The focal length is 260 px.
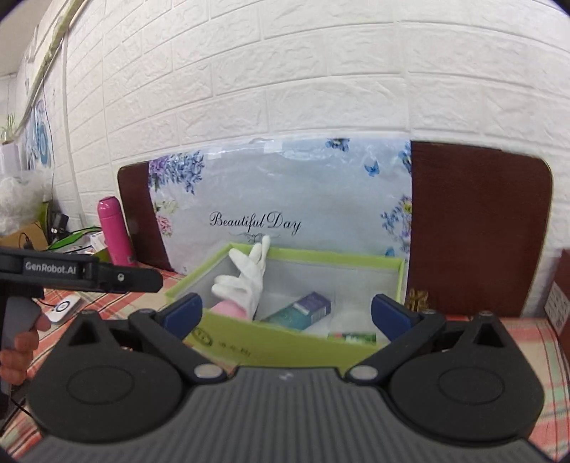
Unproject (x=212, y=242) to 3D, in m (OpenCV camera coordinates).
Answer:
(-0.134, 0.023, 0.476)

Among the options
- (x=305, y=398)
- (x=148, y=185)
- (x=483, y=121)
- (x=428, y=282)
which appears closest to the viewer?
(x=305, y=398)

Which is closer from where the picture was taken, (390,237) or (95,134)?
(390,237)

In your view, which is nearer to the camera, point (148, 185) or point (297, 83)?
point (297, 83)

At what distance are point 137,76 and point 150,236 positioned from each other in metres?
0.374

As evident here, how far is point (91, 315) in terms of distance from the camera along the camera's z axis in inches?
2.76

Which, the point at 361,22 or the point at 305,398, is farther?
the point at 361,22

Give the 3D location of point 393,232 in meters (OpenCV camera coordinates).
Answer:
(0.142, 0.002, 0.329)

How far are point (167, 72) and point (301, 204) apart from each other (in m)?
0.371

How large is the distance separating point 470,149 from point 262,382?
0.330 m

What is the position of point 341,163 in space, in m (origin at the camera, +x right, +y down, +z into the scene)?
(0.072, -0.086, 0.328)

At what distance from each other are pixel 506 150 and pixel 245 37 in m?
0.405

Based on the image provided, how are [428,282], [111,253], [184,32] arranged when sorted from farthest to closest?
1. [111,253]
2. [184,32]
3. [428,282]

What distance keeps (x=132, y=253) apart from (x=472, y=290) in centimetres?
71.2

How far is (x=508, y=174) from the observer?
235 millimetres

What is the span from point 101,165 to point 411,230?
779mm

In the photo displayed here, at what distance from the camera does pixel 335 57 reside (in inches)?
11.68

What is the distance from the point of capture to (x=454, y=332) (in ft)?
0.238

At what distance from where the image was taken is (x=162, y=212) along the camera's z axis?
50.3cm

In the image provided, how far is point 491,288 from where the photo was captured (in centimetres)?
28.7

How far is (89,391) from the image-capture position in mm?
38

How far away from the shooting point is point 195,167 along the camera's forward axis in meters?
0.429

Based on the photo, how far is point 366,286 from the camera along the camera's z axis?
356mm
